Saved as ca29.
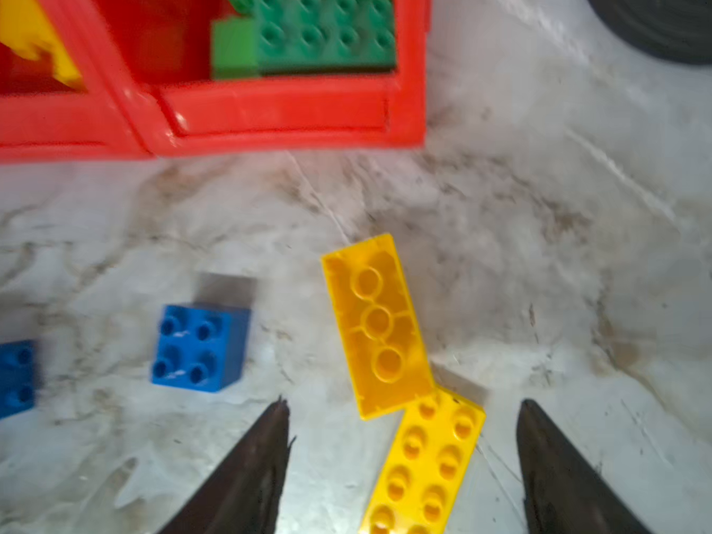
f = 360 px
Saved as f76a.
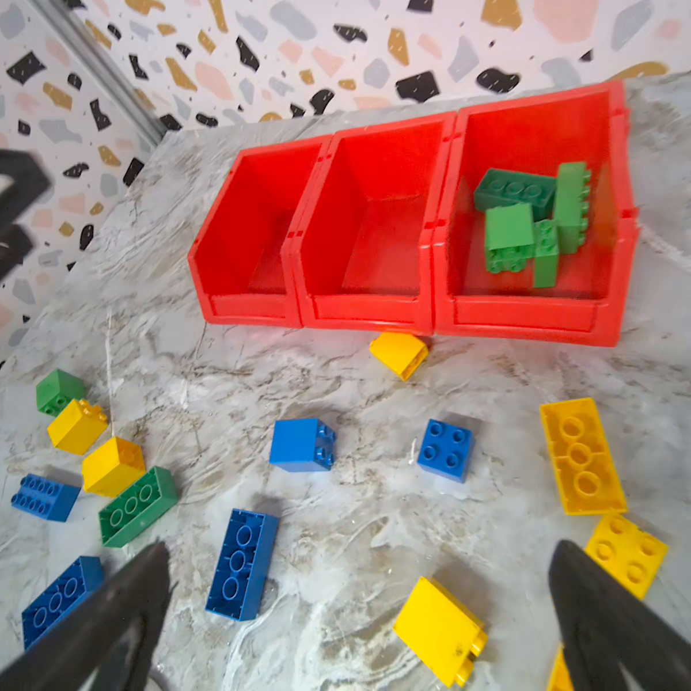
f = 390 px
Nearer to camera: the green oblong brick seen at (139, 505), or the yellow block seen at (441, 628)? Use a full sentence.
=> In the comparison between the green oblong brick seen at (139, 505) and the yellow block seen at (441, 628), the closer to the camera is the yellow block.
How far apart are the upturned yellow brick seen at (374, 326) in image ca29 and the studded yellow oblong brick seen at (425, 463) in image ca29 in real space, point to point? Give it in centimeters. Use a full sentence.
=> Between the upturned yellow brick seen at (374, 326) in image ca29 and the studded yellow oblong brick seen at (425, 463) in image ca29, the distance is 5.8 cm.
